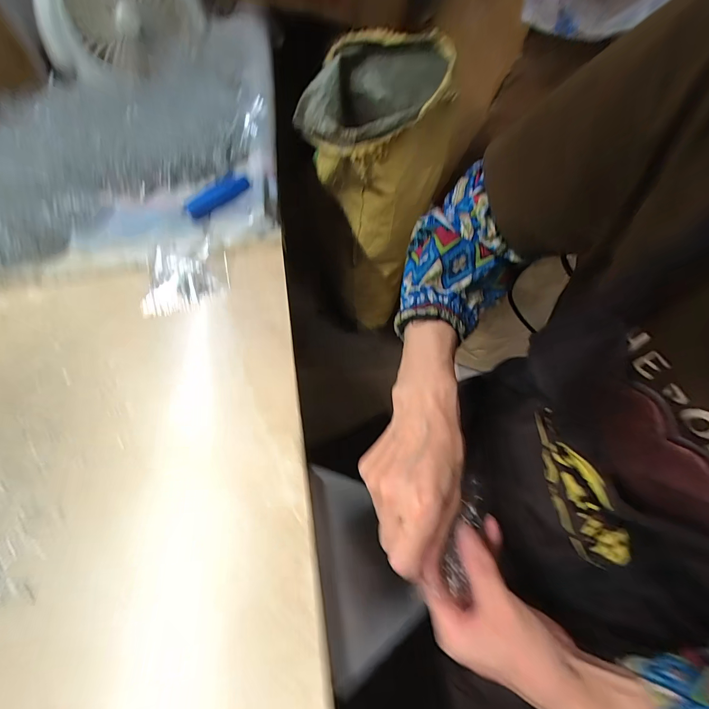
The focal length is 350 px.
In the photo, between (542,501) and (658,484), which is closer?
(658,484)

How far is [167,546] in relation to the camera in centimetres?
26.8

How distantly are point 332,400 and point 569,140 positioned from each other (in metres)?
1.13

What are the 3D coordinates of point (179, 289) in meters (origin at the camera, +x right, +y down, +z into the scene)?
(-0.197, -0.073, 0.392)

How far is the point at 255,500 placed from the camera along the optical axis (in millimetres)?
280

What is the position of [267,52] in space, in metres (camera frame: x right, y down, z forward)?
(-0.198, -0.684, 0.791)

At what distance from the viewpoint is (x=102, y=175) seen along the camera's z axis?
1.624 feet

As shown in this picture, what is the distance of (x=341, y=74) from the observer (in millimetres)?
734

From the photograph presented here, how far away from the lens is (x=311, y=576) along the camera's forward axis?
0.26 m

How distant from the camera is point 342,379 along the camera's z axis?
1.28m

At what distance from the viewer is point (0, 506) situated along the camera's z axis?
28.4 centimetres

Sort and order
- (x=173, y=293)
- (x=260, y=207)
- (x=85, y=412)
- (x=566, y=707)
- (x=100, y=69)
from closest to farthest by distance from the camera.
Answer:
(x=566, y=707) → (x=85, y=412) → (x=173, y=293) → (x=260, y=207) → (x=100, y=69)

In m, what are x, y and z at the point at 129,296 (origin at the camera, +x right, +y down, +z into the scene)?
(-0.259, -0.067, 0.403)

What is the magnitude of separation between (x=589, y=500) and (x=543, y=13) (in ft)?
2.53

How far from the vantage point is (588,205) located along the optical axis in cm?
26.0

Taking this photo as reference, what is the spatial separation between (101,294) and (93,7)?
536 millimetres

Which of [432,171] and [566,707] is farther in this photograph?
[432,171]

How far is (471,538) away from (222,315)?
0.32 meters

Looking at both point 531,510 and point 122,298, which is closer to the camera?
point 531,510

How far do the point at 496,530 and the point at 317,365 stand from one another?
99.4cm

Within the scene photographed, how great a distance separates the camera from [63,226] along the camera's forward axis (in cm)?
45.2

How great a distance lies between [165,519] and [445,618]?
223mm

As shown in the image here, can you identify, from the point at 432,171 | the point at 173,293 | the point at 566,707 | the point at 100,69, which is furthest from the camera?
the point at 432,171
